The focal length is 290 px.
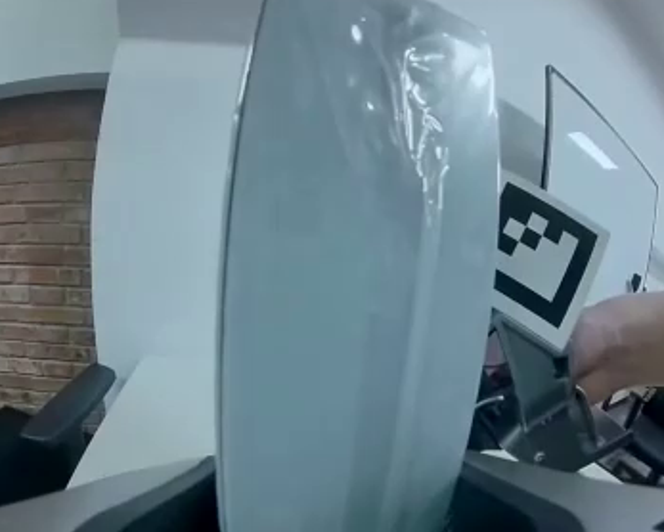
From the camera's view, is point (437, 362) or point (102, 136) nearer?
point (437, 362)

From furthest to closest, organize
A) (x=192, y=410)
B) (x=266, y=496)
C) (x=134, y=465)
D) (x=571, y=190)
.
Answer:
(x=571, y=190), (x=192, y=410), (x=134, y=465), (x=266, y=496)

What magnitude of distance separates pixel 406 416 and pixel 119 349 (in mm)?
731

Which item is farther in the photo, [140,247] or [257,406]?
[140,247]

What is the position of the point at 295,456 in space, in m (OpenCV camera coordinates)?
(-0.009, 0.049, 0.064)

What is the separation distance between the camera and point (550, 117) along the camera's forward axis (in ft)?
2.472

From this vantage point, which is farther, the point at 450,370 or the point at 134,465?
the point at 134,465

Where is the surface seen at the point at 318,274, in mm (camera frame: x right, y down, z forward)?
(-3, 2, 69)

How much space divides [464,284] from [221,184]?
0.626m

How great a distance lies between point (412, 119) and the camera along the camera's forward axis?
0.236 ft

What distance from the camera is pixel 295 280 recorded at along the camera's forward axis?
68 mm

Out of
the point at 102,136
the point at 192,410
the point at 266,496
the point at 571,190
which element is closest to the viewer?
the point at 266,496

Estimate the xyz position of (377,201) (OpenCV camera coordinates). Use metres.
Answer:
(0.011, -0.016, 0.071)

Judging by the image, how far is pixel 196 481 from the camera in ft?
0.228

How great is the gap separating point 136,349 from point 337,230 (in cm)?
70.9

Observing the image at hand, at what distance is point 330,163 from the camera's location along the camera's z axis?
0.229 feet

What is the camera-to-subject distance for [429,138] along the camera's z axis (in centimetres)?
7.3

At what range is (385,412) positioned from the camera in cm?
6.7

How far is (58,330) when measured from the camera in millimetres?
664

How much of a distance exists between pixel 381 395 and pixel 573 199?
44.30 inches

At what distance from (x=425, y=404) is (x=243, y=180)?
0.242ft

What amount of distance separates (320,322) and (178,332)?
2.150ft

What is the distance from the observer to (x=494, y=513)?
58mm
